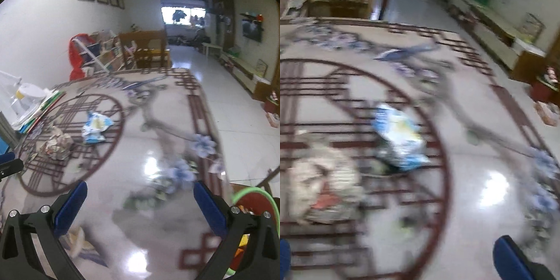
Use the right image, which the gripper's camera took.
- How far is the glossy patterned table located at (476,198) from me, looking through this camera?
- That's 11.8 inches.
- Would you say the blue-and-white crumpled wrapper located at (401,138) or the crumpled paper wad located at (325,185) is farther from the camera?
- The blue-and-white crumpled wrapper is the farther one.
- If you measured from the camera, would the spot at (401,116) or the spot at (379,54) be closer?
- Looks like the spot at (401,116).
- distance camera the spot at (329,118)
- About 12.7 inches from the camera.
- Depth reading at the spot at (429,237)?
- Depth: 9.7 inches.
- Find the depth of the spot at (317,80).
- Around 14.7 inches.
- What is the depth value of the spot at (486,11)?
- 119.2 inches or so.
